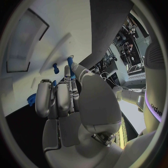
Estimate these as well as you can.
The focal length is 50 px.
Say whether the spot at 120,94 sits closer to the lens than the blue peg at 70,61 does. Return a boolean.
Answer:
False
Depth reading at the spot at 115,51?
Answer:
236.8 centimetres
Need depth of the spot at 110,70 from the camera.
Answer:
129.3 centimetres
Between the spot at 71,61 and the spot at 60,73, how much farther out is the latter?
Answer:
5.7 centimetres
